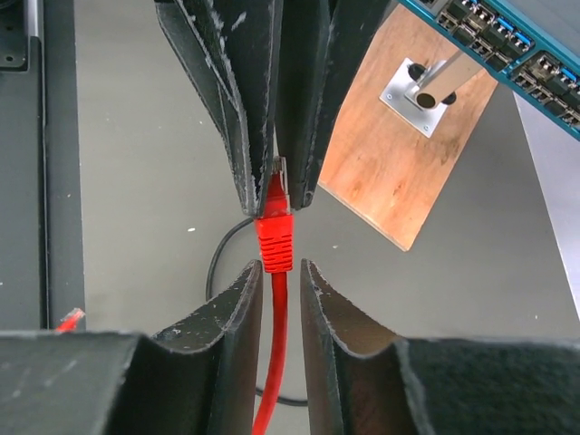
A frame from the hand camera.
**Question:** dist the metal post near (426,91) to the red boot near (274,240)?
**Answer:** Approx. 434 millimetres

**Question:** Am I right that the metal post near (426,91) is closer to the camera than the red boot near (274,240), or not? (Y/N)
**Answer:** N

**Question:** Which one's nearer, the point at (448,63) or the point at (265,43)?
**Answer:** The point at (265,43)

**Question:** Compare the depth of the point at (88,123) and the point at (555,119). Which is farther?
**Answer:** The point at (88,123)

